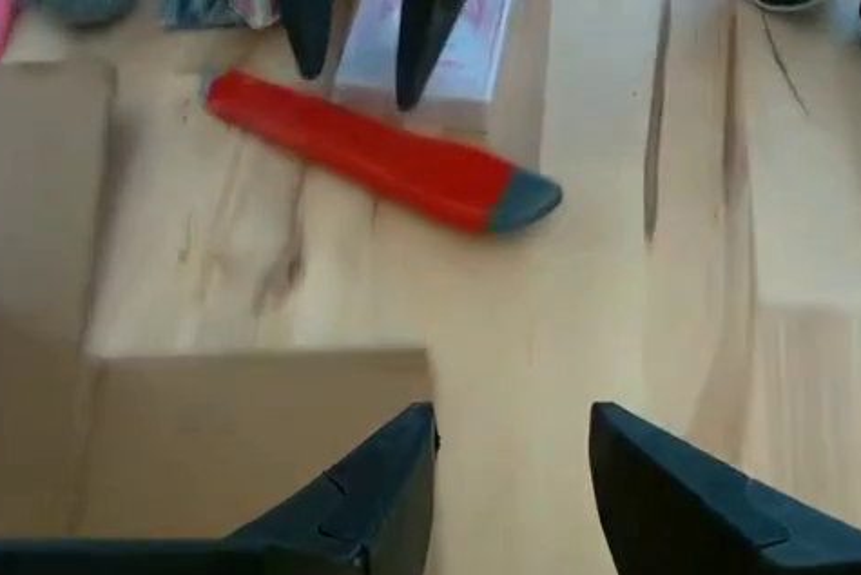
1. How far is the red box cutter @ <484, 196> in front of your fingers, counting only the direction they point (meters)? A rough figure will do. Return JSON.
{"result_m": 0.14}
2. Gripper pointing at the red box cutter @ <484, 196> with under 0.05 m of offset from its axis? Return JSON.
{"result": true}
